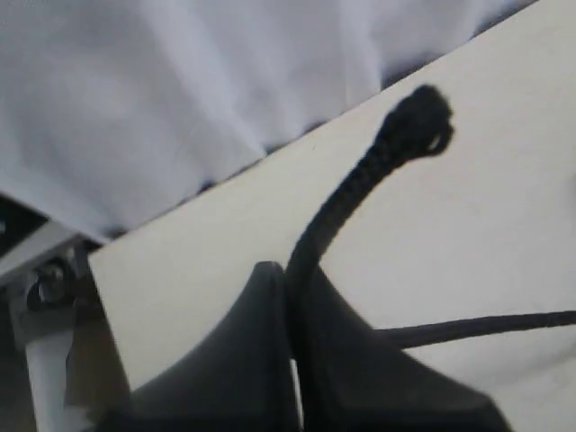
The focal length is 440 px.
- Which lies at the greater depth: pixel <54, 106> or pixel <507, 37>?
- pixel <507, 37>
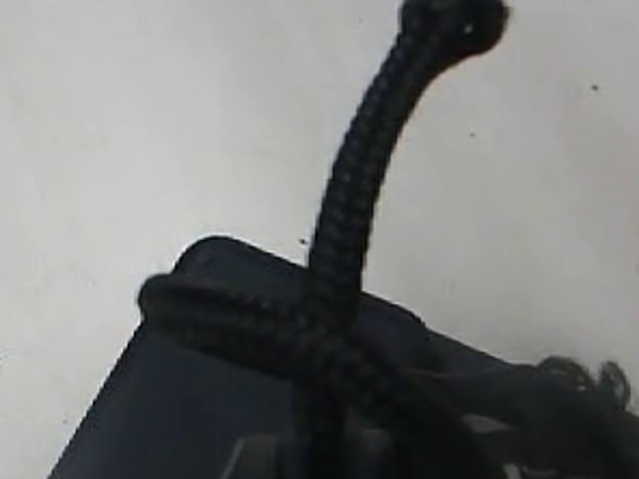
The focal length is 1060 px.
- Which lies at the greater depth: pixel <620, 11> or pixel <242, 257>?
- pixel <620, 11>
